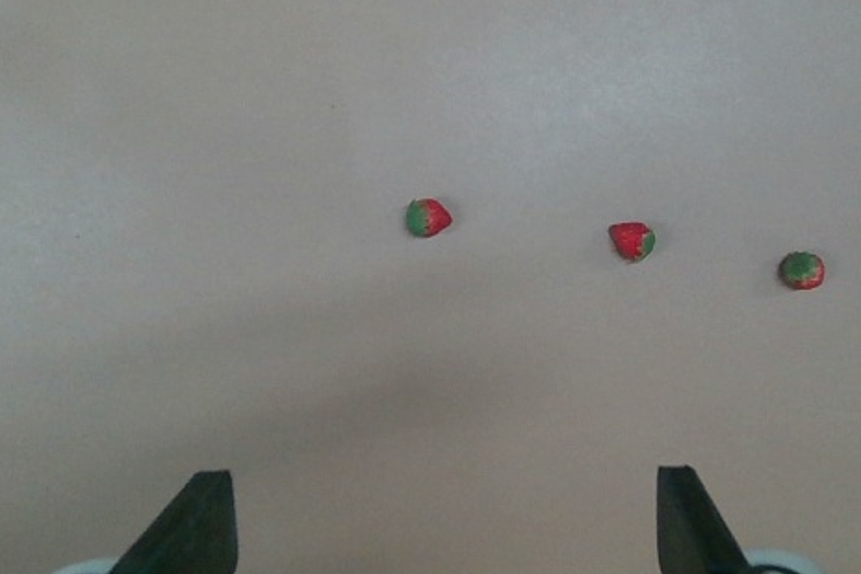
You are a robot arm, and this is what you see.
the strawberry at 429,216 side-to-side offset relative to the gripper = Left 3.9 cm.
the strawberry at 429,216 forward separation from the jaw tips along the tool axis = 43.8 cm.
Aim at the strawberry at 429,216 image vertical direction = Up.
